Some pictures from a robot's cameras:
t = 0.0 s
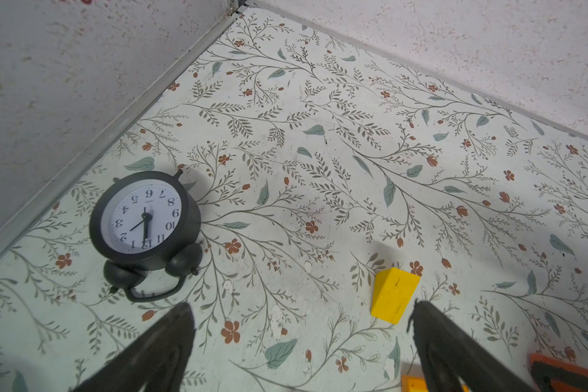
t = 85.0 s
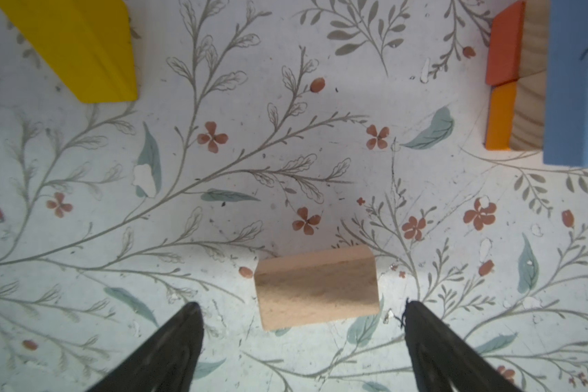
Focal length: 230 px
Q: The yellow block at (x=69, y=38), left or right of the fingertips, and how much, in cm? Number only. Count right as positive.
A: -9.2
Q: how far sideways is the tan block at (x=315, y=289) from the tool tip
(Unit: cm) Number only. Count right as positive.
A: 0.5
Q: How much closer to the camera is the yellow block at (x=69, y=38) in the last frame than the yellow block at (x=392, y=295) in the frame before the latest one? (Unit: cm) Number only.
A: 14.1
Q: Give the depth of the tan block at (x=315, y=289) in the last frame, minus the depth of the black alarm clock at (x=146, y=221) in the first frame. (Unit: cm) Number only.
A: -12.2
